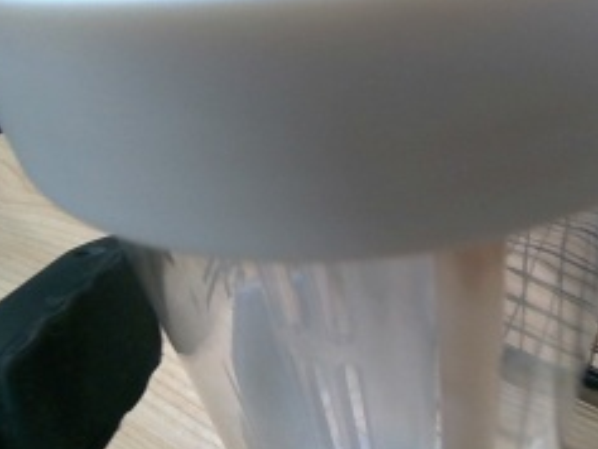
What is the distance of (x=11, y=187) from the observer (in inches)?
14.05

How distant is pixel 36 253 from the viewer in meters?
0.300

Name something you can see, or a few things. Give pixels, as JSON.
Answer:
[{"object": "cup", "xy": [346, 74]}]

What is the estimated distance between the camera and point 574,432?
16.9cm

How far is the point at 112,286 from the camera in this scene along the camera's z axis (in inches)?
3.14

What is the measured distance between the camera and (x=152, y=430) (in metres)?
0.205

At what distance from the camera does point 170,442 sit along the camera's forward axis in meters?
0.200

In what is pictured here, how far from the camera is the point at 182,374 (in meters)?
0.221

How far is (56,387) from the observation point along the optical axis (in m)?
0.069
